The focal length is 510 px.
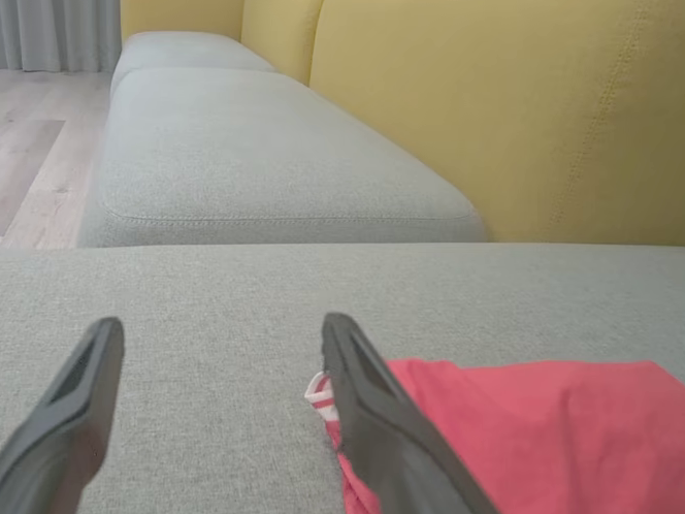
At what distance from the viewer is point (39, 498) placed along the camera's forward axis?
0.188ft

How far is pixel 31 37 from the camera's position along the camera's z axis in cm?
305.9

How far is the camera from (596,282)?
0.502 metres

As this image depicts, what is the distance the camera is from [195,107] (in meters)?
0.980

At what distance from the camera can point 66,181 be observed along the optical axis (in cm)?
151.4

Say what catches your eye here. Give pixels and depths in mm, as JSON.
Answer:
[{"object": "garment", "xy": [590, 481], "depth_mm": 236}]

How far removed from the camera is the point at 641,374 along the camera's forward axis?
11.87 inches

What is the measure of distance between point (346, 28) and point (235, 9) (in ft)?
5.056

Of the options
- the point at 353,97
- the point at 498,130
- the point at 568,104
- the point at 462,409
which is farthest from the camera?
the point at 353,97

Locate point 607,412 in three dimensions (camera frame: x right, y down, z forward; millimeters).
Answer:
(121, 73, 261)

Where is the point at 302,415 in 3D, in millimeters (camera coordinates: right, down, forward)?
(-22, 88, 278)

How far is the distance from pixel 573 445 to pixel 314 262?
26.1cm

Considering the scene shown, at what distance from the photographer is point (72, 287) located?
355mm

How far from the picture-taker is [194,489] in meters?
0.223

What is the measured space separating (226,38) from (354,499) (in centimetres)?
264.0

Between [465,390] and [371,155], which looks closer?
[465,390]

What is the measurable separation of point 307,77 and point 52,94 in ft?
5.723

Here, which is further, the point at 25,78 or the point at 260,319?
the point at 25,78
